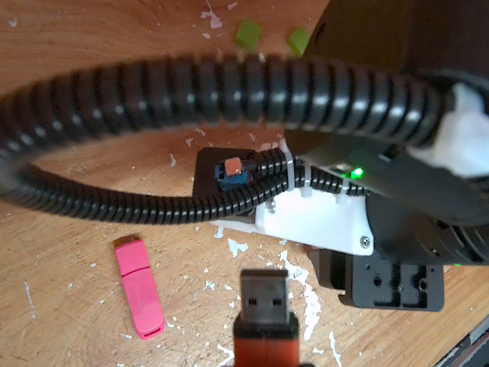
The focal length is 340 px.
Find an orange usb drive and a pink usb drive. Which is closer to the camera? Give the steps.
Orange usb drive: pixel (267, 327), depth: about 8.3 cm
Pink usb drive: pixel (130, 253), depth: about 22.4 cm
Depths: 8.3 < 22.4
Closer to the camera: orange usb drive
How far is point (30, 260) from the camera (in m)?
0.20
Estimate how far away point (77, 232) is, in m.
0.22
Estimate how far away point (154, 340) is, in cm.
23.1
